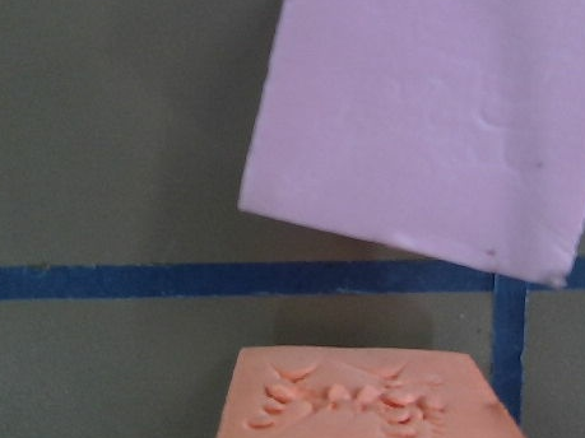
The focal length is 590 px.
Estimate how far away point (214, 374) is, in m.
0.173
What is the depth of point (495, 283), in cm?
17.1
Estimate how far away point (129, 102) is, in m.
0.160
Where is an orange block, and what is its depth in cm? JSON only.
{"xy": [314, 415], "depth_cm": 12.0}
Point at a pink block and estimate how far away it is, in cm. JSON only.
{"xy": [459, 42], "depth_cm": 10.1}
